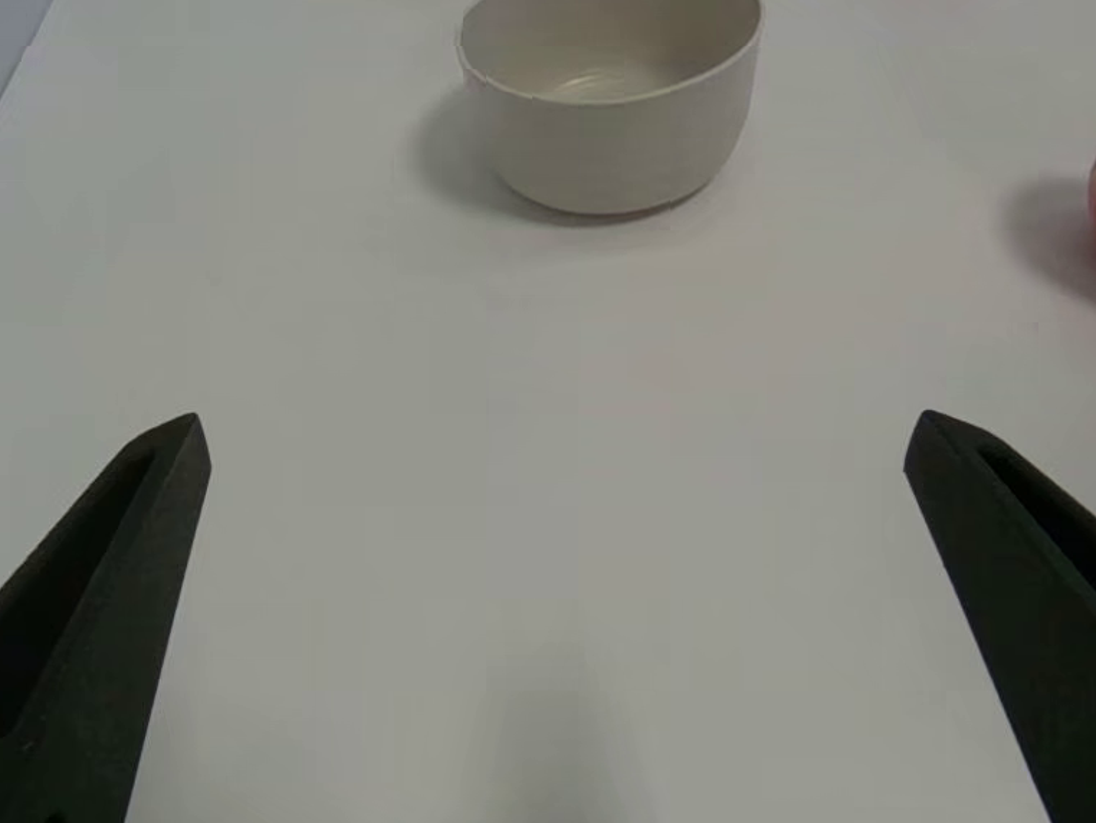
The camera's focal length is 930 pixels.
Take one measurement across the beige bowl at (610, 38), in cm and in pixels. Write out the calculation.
Real size ≈ 9.7 cm
Opposite edges: (468, 84), (751, 84)
Size in pixels = 751 - 468 = 283 px
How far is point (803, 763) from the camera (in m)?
0.213
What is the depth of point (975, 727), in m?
0.212
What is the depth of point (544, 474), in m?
0.277
